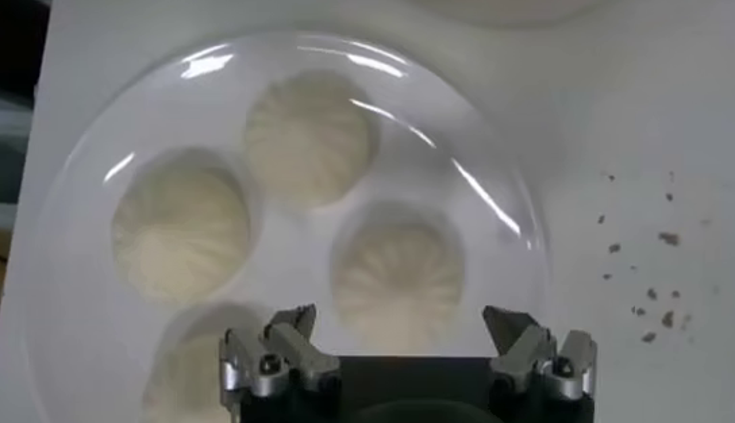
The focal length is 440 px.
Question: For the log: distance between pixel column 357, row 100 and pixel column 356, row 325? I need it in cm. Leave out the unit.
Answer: 14.8

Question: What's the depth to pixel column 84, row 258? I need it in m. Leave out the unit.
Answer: 0.280

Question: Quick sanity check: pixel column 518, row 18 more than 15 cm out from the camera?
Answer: yes

